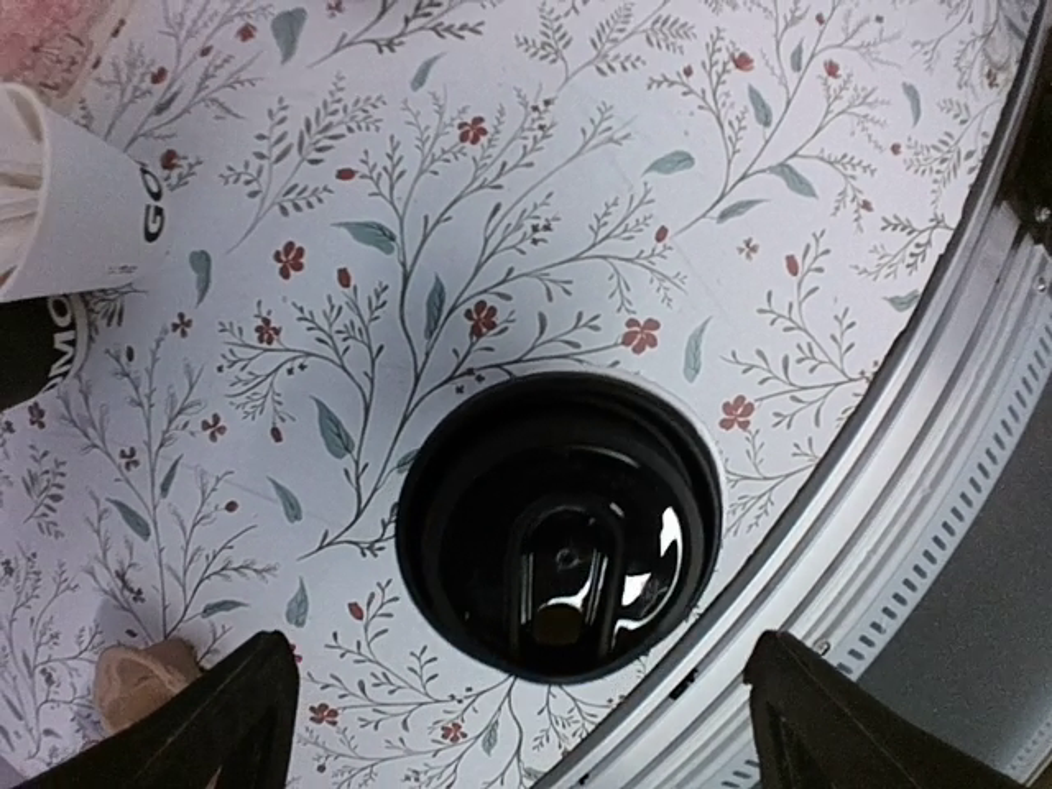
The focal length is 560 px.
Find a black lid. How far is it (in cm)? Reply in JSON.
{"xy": [556, 533], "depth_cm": 12.7}
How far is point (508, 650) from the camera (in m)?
0.13
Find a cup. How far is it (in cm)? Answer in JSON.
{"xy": [96, 234], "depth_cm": 17.4}
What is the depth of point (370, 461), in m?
0.26
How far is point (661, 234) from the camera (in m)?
0.25
